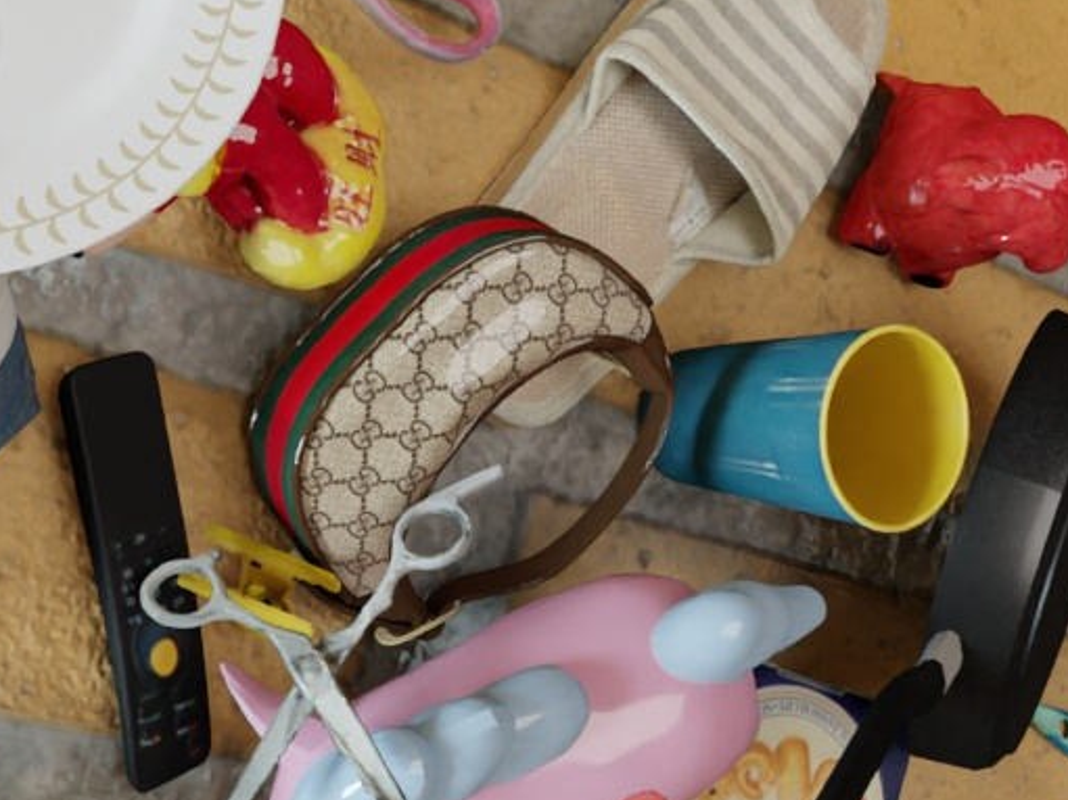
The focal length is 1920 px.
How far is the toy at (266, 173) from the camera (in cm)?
66.0
